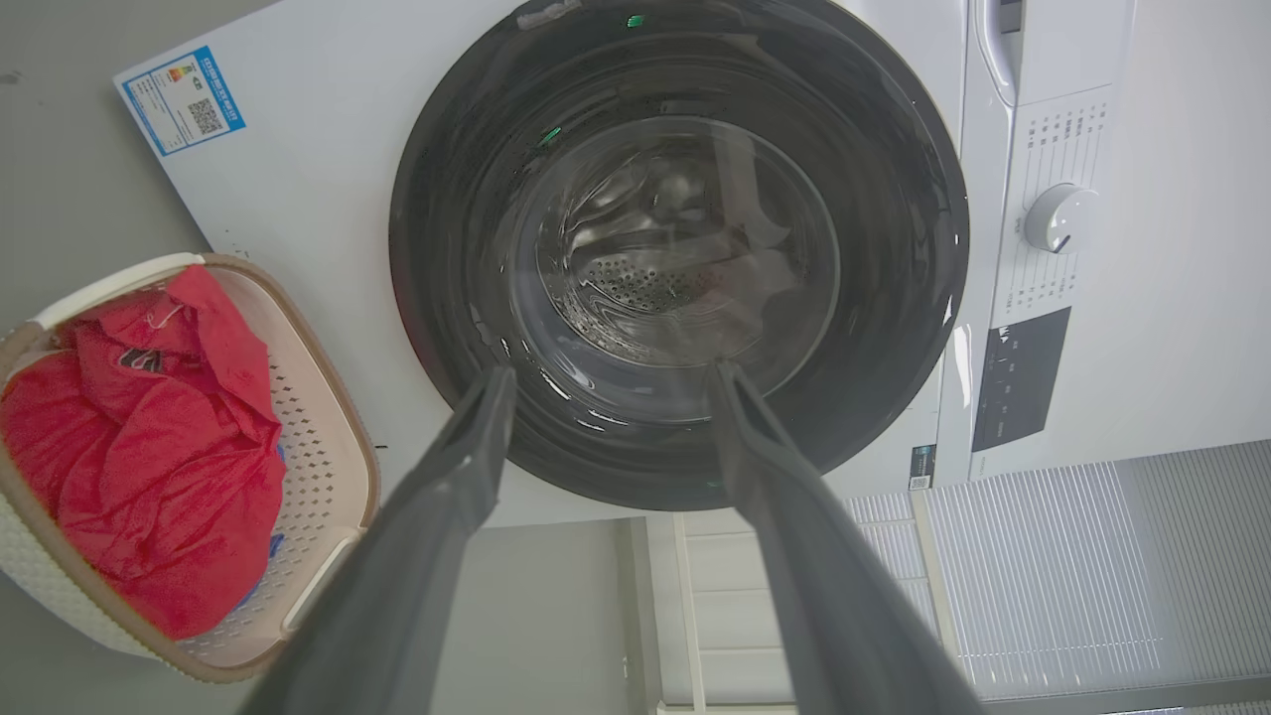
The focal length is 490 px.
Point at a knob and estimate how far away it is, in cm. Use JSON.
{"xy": [1060, 214], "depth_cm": 38.7}
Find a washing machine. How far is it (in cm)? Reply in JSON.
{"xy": [607, 192], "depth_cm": 44.9}
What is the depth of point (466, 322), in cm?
46.0
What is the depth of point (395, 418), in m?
0.57
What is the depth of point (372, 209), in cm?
44.5
